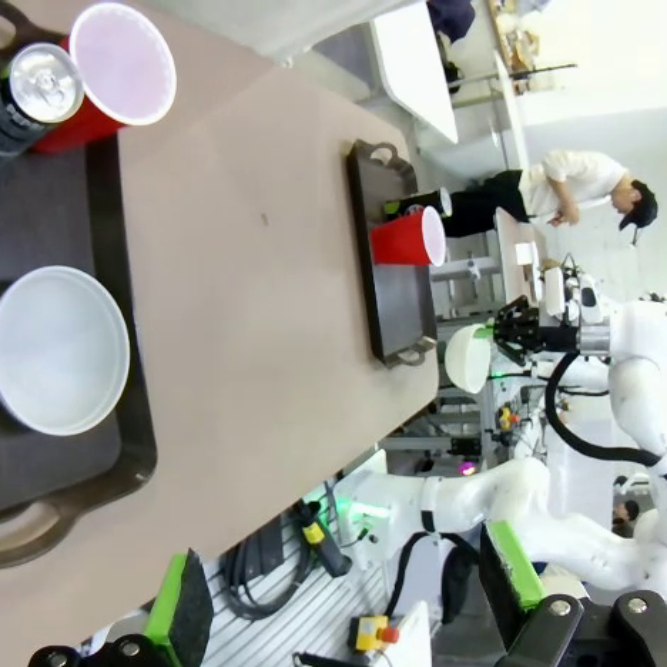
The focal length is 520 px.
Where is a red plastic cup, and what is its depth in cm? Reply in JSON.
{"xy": [411, 238], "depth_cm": 80.0}
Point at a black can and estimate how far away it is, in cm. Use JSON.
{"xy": [37, 91], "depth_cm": 23.4}
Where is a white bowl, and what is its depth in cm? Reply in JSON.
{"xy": [56, 338], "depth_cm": 36.1}
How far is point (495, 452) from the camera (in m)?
2.562
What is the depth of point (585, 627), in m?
0.083
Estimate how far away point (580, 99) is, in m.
4.319
